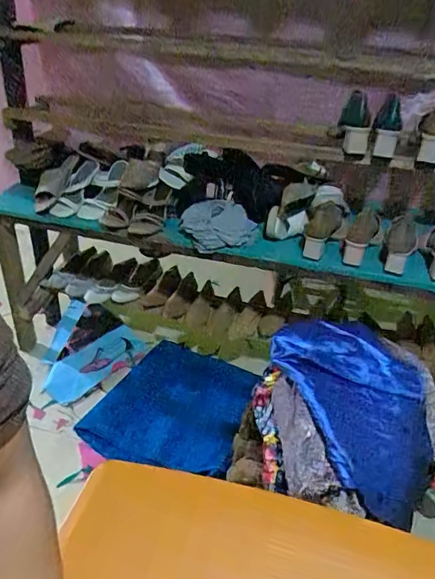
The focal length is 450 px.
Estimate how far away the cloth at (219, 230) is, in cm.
125.5
